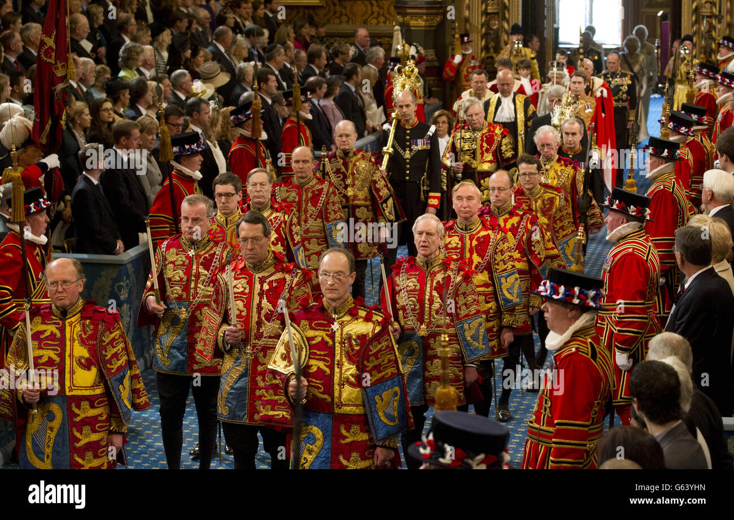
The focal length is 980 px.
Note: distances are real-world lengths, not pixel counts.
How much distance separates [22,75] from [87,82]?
3.87 feet

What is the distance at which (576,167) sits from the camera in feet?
31.7

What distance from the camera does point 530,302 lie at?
7582mm

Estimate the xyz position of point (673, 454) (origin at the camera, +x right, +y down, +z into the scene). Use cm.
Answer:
(123, 78, 395)

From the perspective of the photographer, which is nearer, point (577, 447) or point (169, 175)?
point (577, 447)

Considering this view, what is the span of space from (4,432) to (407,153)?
5265mm

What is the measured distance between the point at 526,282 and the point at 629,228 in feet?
4.56

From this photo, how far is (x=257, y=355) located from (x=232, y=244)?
168cm

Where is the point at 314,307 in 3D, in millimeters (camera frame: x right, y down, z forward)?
(-288, 265, 5414)

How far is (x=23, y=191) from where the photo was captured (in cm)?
624

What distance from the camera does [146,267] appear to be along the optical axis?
8812 mm

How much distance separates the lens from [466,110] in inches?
445

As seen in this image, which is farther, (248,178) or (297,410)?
(248,178)

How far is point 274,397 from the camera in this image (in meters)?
5.53

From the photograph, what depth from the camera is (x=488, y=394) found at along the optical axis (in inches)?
275

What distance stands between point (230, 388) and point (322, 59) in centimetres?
1094

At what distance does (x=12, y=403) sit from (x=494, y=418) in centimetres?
389

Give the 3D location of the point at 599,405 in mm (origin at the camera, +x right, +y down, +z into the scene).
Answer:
(1085, 679, 4574)

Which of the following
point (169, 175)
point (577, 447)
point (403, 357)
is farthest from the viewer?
point (169, 175)

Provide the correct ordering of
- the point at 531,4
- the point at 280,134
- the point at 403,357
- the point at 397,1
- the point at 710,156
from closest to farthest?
the point at 403,357 < the point at 710,156 < the point at 280,134 < the point at 397,1 < the point at 531,4

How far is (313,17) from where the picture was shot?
20.1 m

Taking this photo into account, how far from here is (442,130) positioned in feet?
39.2

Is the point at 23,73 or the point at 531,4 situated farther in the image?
the point at 531,4
